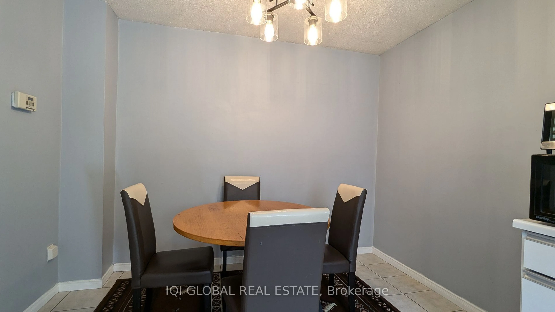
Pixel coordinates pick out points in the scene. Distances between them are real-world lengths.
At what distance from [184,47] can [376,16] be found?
1.92 meters

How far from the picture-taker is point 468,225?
2135mm

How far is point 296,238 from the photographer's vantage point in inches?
46.6

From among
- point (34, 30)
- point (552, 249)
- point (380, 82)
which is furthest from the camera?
point (380, 82)

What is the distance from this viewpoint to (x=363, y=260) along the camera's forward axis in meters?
3.06

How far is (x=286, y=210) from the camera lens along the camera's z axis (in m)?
1.15

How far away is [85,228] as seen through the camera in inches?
88.9

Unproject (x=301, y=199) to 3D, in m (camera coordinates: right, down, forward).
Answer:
(0.29, 0.52, 3.11)

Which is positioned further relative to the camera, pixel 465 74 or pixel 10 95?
pixel 465 74

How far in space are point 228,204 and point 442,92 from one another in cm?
217

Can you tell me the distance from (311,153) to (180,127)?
4.90 feet

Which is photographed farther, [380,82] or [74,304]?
[380,82]

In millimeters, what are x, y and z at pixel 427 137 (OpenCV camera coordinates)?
(1464, -181, 2572)

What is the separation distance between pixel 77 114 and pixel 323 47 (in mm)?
2611

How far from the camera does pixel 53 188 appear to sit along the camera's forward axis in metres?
2.12

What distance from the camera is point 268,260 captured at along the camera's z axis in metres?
1.17

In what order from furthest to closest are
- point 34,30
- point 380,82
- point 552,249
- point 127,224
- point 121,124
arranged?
point 380,82 → point 121,124 → point 34,30 → point 127,224 → point 552,249

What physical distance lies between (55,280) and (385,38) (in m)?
3.88

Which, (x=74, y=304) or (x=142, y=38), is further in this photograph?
(x=142, y=38)

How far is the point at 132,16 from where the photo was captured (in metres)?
2.54

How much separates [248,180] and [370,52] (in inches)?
86.4

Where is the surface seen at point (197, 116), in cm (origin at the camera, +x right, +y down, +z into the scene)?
(-85, -42, 279)

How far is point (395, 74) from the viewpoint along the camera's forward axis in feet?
10.00
